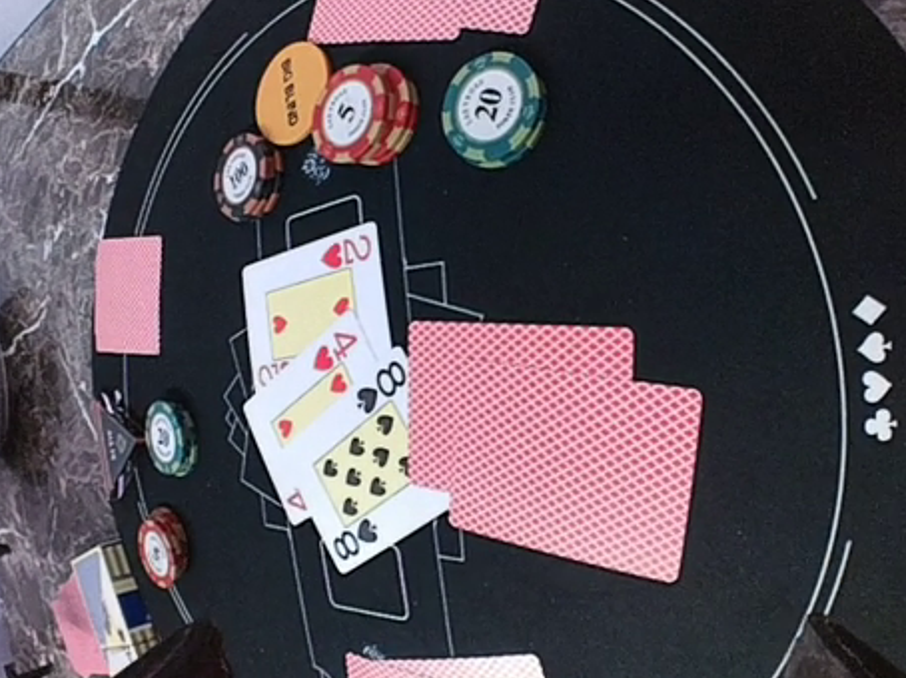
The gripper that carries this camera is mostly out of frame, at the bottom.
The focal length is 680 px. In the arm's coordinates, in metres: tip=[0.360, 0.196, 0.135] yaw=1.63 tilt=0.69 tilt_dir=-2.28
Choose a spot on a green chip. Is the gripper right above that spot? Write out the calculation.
Green chip: pixel (495, 100)
Spot straight below the gripper: (712, 499)
Error right in the image ≈ -0.071 m
Error up in the image ≈ 0.131 m
Image right, in the arm's axes = (cos(yaw), sin(yaw)) = (cos(1.63), sin(1.63)) = (-0.059, 0.998)
Image up, in the arm's axes = (-sin(yaw), cos(yaw)) = (-0.998, -0.059)
Move = error right · image right + error up · image up = -0.071 · (-0.059, 0.998) + 0.131 · (-0.998, -0.059) = (-0.127, -0.079) m
Target = tip + move = (0.360, 0.196) + (-0.127, -0.079) = (0.233, 0.117) m
Distance to move = √((-0.127)² + (-0.079)²) = 0.150 m
Lined up (within 0.02 m)? 0.150 ≥ 0.02, so no
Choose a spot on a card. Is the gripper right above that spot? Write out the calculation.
Card: pixel (300, 290)
Spot straight below the gripper: (712, 499)
Error right in the image ≈ -0.176 m
Error up in the image ≈ 0.071 m
Image right, in the arm's axes = (cos(yaw), sin(yaw)) = (cos(1.63), sin(1.63)) = (-0.059, 0.998)
Image up, in the arm's axes = (-sin(yaw), cos(yaw)) = (-0.998, -0.059)
Move = error right · image right + error up · image up = -0.176 · (-0.059, 0.998) + 0.071 · (-0.998, -0.059) = (-0.060, -0.180) m
Target = tip + move = (0.360, 0.196) + (-0.060, -0.180) = (0.300, 0.016) m
Distance to move = √((-0.060)² + (-0.180)²) = 0.190 m
Lined up (within 0.02 m)? 0.190 ≥ 0.02, so no
